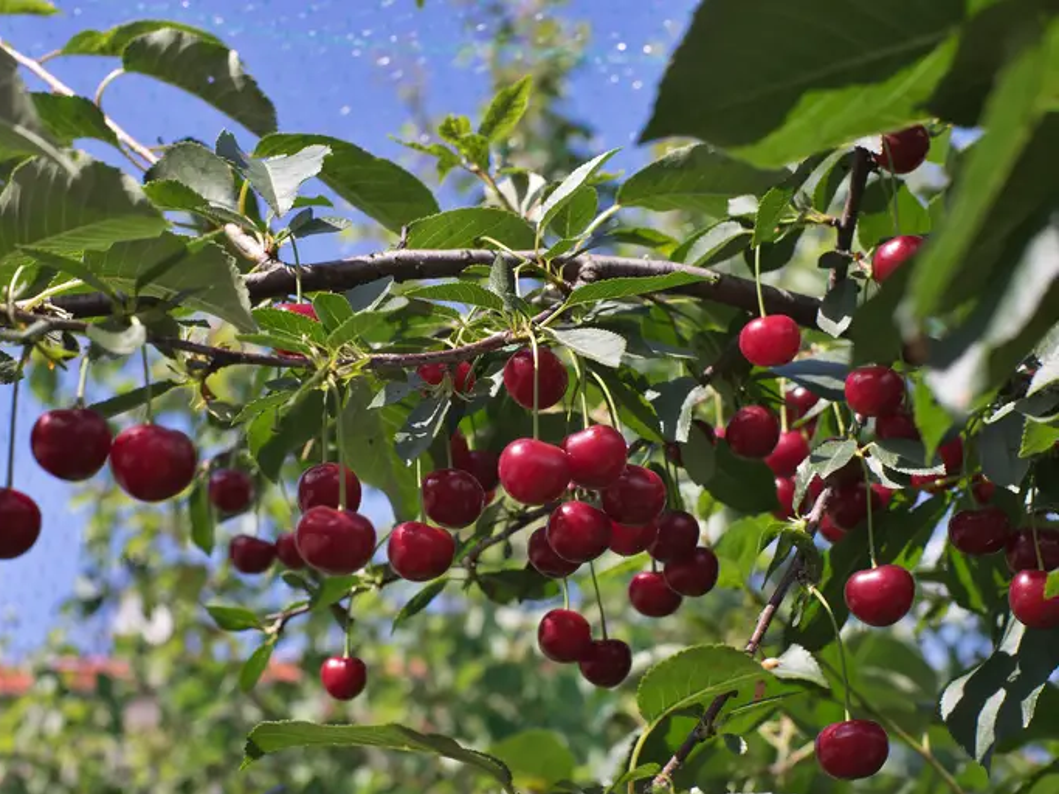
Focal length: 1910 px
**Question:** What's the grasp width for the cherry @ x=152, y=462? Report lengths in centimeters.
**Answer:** 2.1 centimetres or so.

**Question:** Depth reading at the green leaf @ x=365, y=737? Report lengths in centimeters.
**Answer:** The camera is 49.6 centimetres from the green leaf @ x=365, y=737.

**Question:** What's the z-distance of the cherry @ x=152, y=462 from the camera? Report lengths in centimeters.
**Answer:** It's about 46.0 centimetres away.

